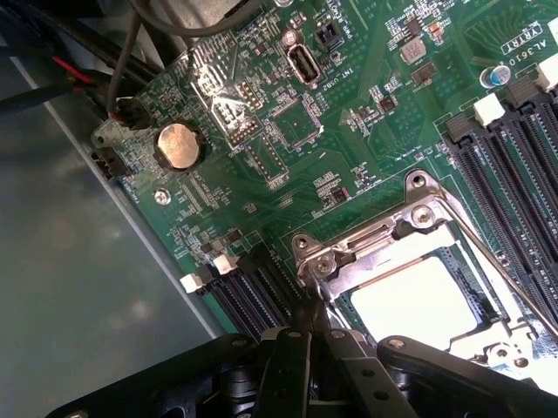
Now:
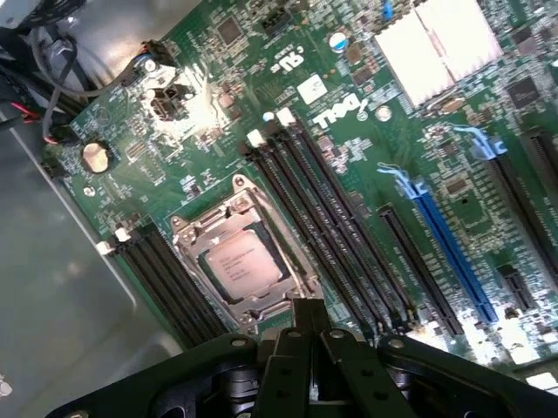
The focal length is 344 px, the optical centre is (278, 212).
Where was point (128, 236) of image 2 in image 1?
[232, 266]
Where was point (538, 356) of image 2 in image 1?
out of view
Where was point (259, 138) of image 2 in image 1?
[497, 109]
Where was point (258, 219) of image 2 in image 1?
[451, 240]
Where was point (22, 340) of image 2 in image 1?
out of view
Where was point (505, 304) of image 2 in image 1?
out of view
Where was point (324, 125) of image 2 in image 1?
out of view
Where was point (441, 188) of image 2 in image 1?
out of view
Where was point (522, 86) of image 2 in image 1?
out of view
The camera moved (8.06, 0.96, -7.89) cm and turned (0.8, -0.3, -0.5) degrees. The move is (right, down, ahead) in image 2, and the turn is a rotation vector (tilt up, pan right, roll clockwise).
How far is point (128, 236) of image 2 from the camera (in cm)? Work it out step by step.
In image 1: (232, 266)
Lens distortion: small
Without the rotation = (232, 266) rotated by (-0.8, 0.3, 0.5) degrees = (233, 270)
Parallax in x = 233 − 128 = 105 px
Pixels from centre = 233 − 278 = -45 px
Depth = (focal length × move right − pixels from centre × move ahead) / parallax = (344 × 8.06 − (-45) × (-7.89)) / 105 = (2772.64 − 355.05) / 105 = 2417.59 / 105 = 23.0 cm
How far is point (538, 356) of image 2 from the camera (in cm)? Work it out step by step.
In image 1: out of view, so can't triangulate
Depth by eye ≈ 20.4 cm
